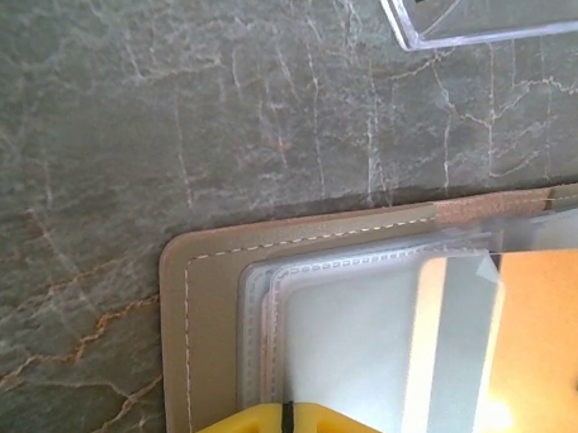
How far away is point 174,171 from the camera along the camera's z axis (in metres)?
0.075

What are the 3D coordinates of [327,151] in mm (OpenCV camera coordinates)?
(7, -12, 90)

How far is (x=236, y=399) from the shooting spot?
0.295 feet

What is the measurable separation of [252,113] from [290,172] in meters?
0.013

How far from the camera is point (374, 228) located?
0.320 feet

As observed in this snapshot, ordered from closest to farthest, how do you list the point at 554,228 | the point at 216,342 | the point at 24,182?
the point at 24,182, the point at 216,342, the point at 554,228

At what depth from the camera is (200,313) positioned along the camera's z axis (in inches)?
3.26

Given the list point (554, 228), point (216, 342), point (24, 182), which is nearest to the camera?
point (24, 182)

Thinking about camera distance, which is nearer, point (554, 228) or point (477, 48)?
point (477, 48)

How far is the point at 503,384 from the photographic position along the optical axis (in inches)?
4.33

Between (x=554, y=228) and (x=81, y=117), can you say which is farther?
(x=554, y=228)

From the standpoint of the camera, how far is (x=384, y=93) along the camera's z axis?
9.3 cm

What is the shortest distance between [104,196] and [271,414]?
0.147 ft

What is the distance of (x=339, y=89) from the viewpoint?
0.088 metres

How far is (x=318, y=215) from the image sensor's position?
0.092 meters

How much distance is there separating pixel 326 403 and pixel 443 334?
2.9 centimetres

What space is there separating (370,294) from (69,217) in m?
0.056

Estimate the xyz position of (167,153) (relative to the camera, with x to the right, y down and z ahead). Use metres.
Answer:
(-0.018, -0.009, 0.074)

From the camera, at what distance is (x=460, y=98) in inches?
4.14

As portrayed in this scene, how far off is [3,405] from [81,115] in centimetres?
4.3

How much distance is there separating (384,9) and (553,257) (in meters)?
0.060

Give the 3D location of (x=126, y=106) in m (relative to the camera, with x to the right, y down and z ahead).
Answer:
(-0.022, -0.015, 0.069)

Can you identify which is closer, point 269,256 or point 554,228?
point 269,256
